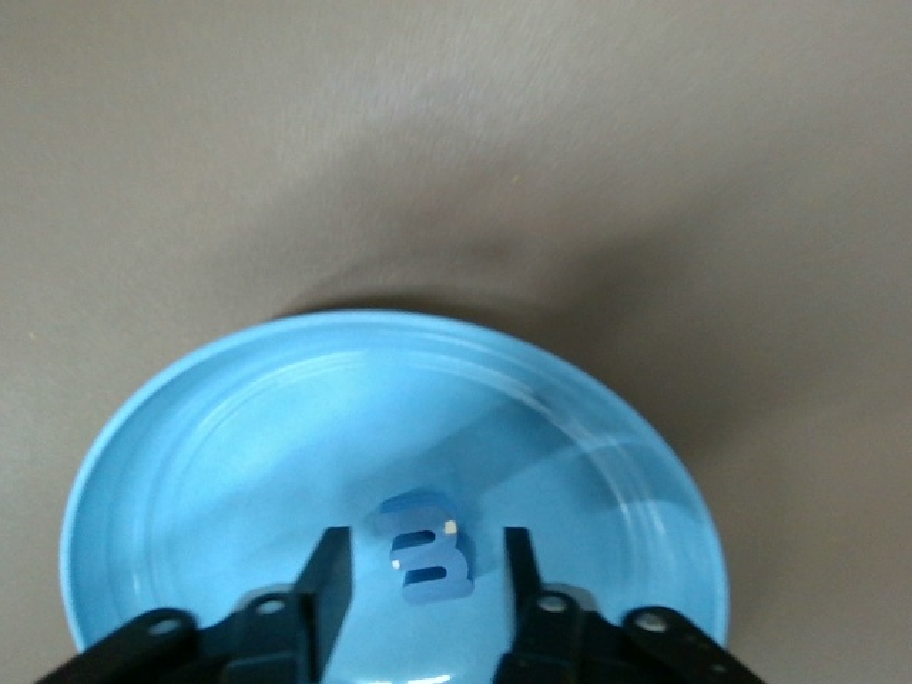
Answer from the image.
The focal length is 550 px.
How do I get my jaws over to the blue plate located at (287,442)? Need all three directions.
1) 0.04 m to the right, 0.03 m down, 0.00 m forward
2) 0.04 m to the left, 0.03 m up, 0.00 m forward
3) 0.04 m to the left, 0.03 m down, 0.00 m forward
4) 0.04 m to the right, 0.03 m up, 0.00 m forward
2
